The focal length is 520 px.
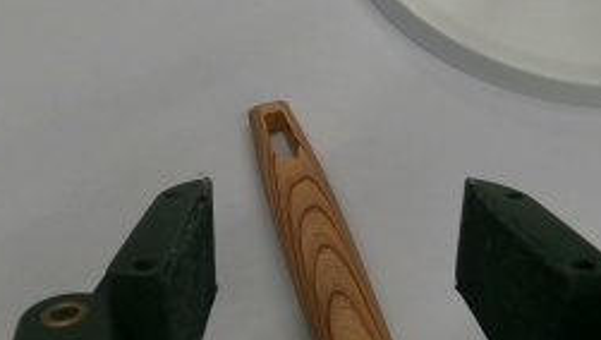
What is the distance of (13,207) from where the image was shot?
0.583 feet

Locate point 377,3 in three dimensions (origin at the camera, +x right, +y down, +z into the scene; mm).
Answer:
(34, -74, 234)

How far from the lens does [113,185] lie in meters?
0.184

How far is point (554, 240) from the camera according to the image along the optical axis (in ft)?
0.260

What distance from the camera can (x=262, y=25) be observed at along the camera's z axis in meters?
0.226

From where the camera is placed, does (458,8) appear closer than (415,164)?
No

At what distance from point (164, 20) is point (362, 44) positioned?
3.38 inches

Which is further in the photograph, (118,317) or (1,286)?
(1,286)

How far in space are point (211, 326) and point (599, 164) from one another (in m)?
0.156

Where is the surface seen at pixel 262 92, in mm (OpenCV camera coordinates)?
(-15, -31, 207)

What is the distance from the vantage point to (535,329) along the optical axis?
0.078m

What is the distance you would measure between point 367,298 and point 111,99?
0.125m

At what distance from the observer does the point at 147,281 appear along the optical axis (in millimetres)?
69

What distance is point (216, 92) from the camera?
0.677 feet

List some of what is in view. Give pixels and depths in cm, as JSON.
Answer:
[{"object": "wooden ladle handle", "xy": [331, 271], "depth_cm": 15.3}]

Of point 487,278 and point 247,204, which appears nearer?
point 487,278

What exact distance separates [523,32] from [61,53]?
194 millimetres

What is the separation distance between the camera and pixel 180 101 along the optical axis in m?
0.203
